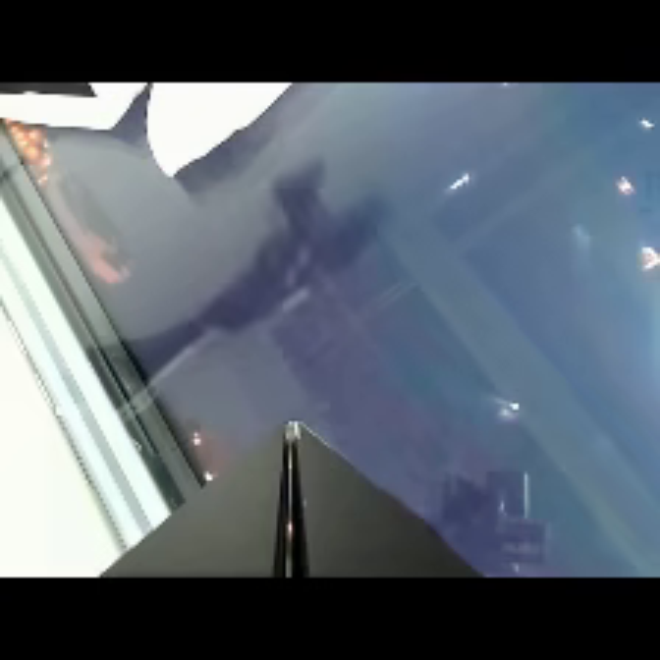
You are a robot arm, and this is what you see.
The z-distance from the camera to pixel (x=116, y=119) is 52.3 centimetres.
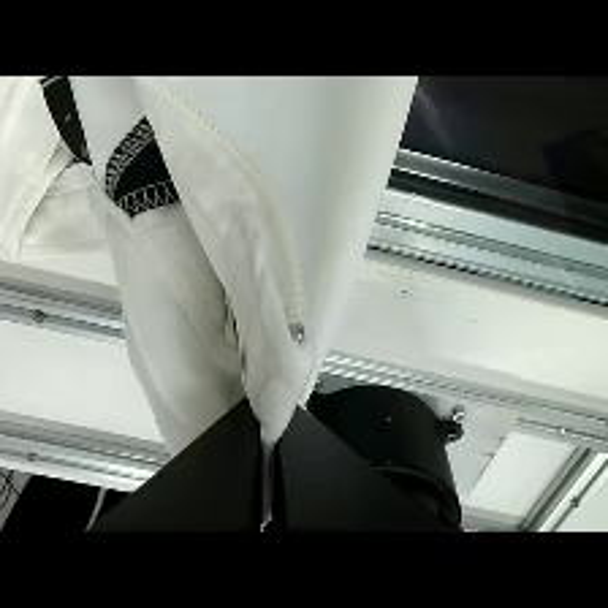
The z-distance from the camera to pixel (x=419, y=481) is 37.7 centimetres.
